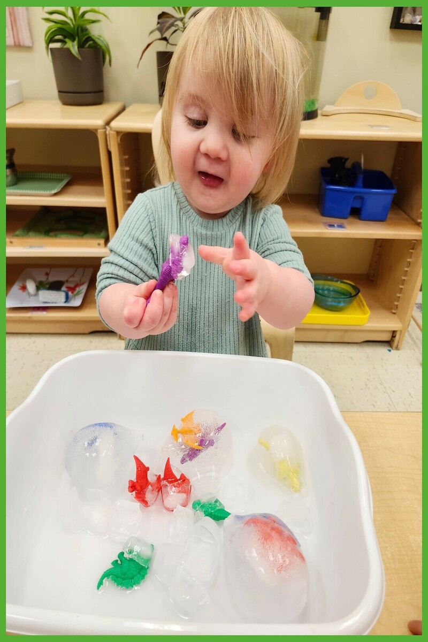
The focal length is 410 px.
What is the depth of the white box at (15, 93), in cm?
138.7
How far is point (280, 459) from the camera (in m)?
0.54
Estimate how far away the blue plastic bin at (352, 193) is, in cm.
147.0
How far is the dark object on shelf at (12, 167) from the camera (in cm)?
142.3
